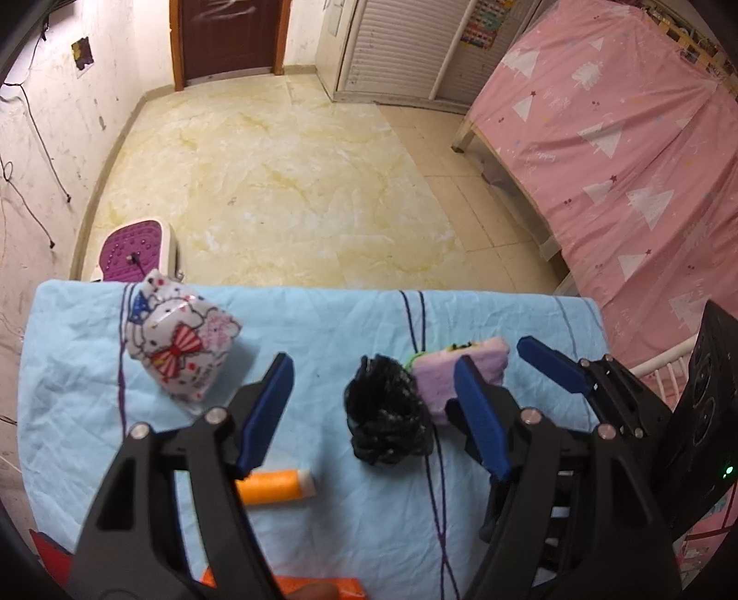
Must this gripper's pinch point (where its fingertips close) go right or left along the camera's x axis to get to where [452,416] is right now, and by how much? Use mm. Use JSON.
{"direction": "right", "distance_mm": 42}

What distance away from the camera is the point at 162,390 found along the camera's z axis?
12.9 centimetres

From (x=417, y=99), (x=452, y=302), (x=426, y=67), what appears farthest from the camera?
(x=417, y=99)

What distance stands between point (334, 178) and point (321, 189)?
10.1 centimetres

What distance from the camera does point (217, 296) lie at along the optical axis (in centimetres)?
16.3

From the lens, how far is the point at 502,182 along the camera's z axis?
1557mm

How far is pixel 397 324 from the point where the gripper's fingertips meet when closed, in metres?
0.060

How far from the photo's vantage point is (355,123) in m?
1.539

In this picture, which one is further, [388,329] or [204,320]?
[388,329]

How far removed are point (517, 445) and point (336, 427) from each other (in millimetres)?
110

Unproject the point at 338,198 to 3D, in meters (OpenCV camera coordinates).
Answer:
(-0.159, -0.417, 1.230)

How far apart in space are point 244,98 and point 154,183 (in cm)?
91.2

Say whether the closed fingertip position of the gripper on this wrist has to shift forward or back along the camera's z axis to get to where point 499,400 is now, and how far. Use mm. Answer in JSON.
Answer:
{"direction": "back", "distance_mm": 46}

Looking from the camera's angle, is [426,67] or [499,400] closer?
[499,400]

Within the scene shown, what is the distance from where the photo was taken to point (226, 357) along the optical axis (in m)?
0.149

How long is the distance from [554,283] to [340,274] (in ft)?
3.823

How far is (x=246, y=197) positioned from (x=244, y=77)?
1.447 meters

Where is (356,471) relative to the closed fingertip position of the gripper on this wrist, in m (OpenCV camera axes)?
(-0.010, 0.069, 0.010)

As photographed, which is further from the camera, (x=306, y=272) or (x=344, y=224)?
(x=344, y=224)

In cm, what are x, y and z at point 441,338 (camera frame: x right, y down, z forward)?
(4.7, 3.2, 19.1)

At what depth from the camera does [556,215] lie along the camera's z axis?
1.122 meters

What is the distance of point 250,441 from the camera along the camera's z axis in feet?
0.220

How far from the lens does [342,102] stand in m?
1.635

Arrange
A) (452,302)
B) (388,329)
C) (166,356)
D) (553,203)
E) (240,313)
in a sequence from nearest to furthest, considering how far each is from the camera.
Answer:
(166,356), (240,313), (388,329), (452,302), (553,203)

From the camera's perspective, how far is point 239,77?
1.602 m

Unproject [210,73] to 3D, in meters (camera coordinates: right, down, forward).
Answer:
(-1.285, -1.715, 1.460)

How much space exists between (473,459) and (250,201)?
1.241m
